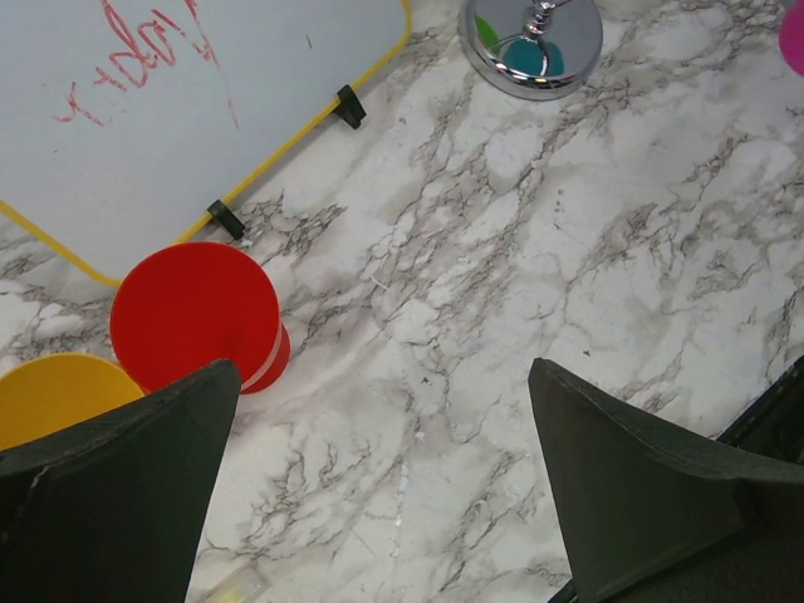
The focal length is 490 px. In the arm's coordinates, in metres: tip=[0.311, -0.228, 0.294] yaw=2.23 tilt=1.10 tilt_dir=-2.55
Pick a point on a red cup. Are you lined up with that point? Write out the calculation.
Red cup: pixel (196, 304)
Going straight down, the gripper lands at: (350, 400)
Offset right in the picture ≈ -0.096 m
Offset up in the picture ≈ 0.049 m
Picture right, in the arm's axes = (cos(yaw), sin(yaw)) = (cos(2.23), sin(2.23)) = (-0.612, 0.790)
Picture up, in the arm's axes = (-sin(yaw), cos(yaw)) = (-0.790, -0.612)
Move = offset right × picture right + offset up × picture up = -0.096 × (-0.612, 0.790) + 0.049 × (-0.790, -0.612) = (0.020, -0.106) m
Target = tip + move = (0.311, -0.228) + (0.020, -0.106) = (0.331, -0.334) m
Distance to move = √(0.020² + (-0.106)²) = 0.108 m
Lined up (within 0.02 m)? 0.108 ≥ 0.02, so no
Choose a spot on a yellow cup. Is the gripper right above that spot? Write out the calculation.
Yellow cup: pixel (54, 392)
Going straight down, the gripper lands at: (350, 400)
Offset right in the picture ≈ -0.156 m
Offset up in the picture ≈ -0.003 m
Picture right, in the arm's axes = (cos(yaw), sin(yaw)) = (cos(2.23), sin(2.23)) = (-0.612, 0.790)
Picture up, in the arm's axes = (-sin(yaw), cos(yaw)) = (-0.790, -0.612)
Move = offset right × picture right + offset up × picture up = -0.156 × (-0.612, 0.790) + (-0.003) × (-0.790, -0.612) = (0.098, -0.121) m
Target = tip + move = (0.311, -0.228) + (0.098, -0.121) = (0.409, -0.349) m
Distance to move = √(0.098² + (-0.121)²) = 0.156 m
Lined up (within 0.02 m)? 0.156 ≥ 0.02, so no
